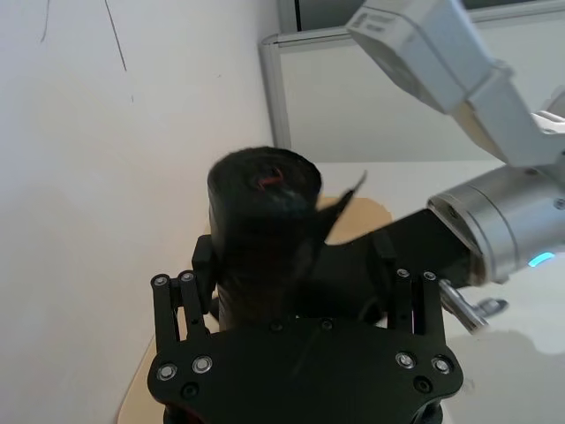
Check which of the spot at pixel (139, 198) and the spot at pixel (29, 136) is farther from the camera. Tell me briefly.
It's the spot at pixel (139, 198).
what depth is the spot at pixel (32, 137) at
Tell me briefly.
I'd estimate 21.0 centimetres.
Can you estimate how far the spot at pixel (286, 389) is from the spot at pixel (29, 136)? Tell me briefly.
Best guess: 21.1 centimetres.
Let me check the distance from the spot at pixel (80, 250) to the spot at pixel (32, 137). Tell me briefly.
Around 9.0 centimetres.
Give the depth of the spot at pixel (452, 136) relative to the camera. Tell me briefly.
It's 70.8 centimetres away.
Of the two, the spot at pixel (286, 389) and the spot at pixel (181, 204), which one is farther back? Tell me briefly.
The spot at pixel (181, 204) is the farther one.
